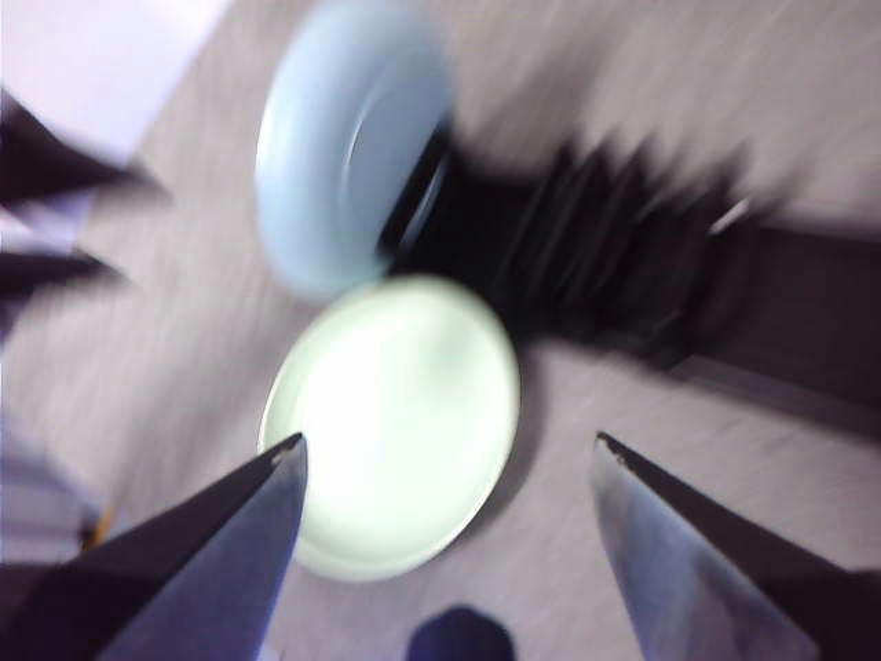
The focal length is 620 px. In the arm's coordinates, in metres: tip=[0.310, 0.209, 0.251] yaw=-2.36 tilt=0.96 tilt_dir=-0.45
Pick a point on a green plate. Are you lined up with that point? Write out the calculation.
Green plate: pixel (401, 415)
Going straight down, the gripper lands at: (646, 586)
Gap right in the picture ~ -0.150 m
Gap up in the picture ~ 0.117 m
Picture right, in the arm's axes = (cos(yaw), sin(yaw)) = (cos(-2.36), sin(-2.36)) = (-0.710, -0.704)
Picture up, in the arm's axes = (-sin(yaw), cos(yaw)) = (0.704, -0.710)
Move = gap right * picture right + gap up * picture up = -0.150 * (-0.710, -0.704) + 0.117 * (0.704, -0.710) = (0.189, 0.023) m
Target = tip + move = (0.310, 0.209) + (0.189, 0.023) = (0.499, 0.232) m
Distance to move = sqrt(0.189**2 + 0.023**2) = 0.190 m
Lined up (within 0.02 m)? 0.190 >= 0.02, so no
